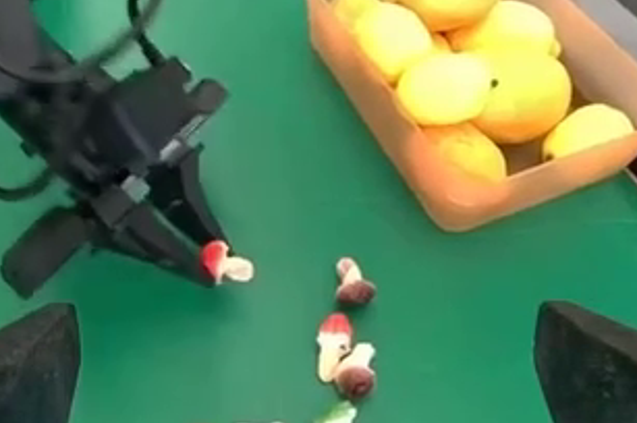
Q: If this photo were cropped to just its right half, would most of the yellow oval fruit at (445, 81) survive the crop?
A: Yes.
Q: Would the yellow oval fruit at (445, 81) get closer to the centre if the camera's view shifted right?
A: Yes.
